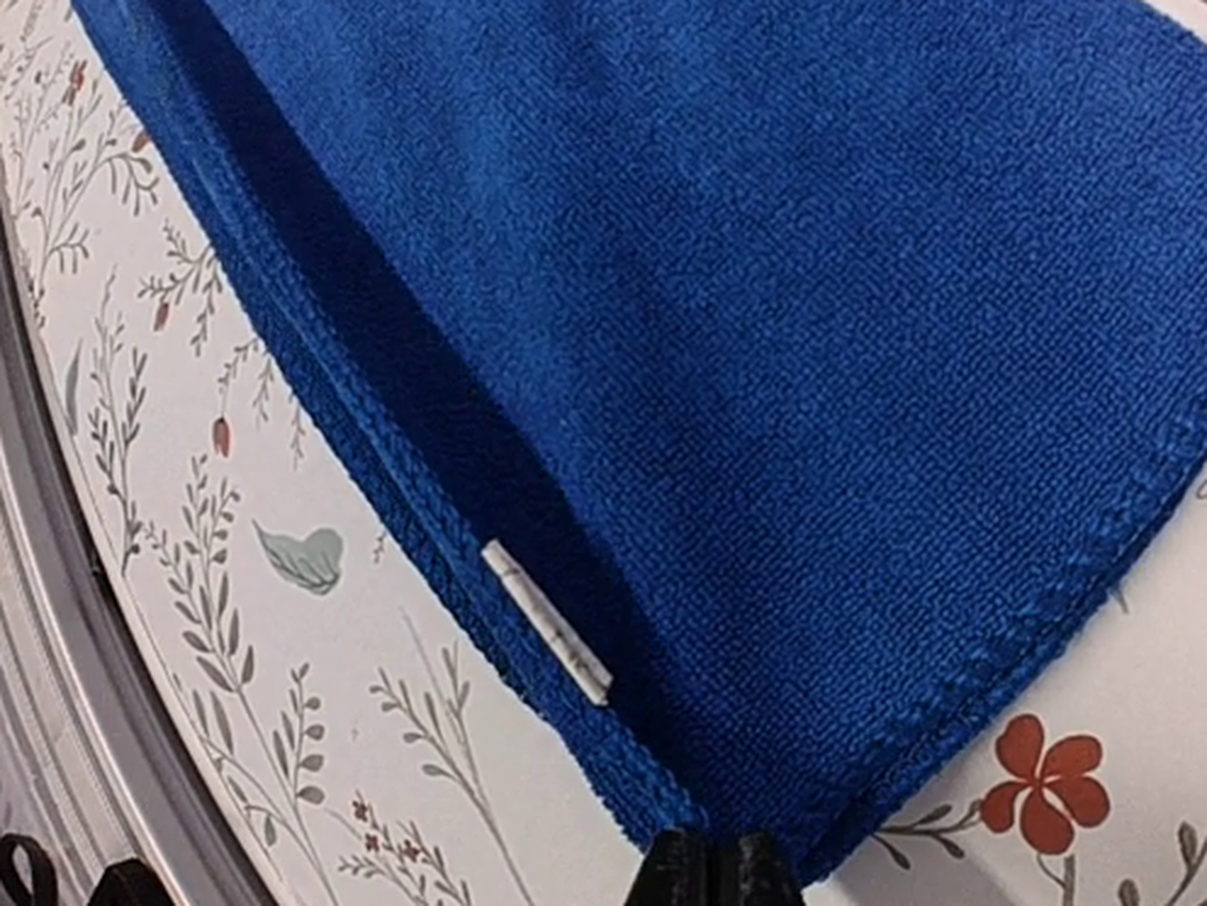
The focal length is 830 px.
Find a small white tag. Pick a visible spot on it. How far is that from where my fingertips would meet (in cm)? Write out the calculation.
Where the fingertips would meet: pixel (710, 860), depth ~ 9.3 cm
Small white tag: pixel (558, 634), depth ~ 11.9 cm
Forward = object depth - fingertip depth = 11.9 - 9.3 = 2.6 cm
Right of the fingertips ~ -2.2 cm
Down from the fingertips ~ -2.3 cm
Distance = sqrt(forward**2 + right**2 + down**2) = sqrt(2.6**2 + (-2.2)**2 + (-2.3)**2) = 4.1 cm
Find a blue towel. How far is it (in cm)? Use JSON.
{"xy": [736, 235], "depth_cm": 11.4}
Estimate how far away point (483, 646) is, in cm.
12.9
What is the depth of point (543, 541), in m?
0.123
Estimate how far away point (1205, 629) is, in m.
0.091
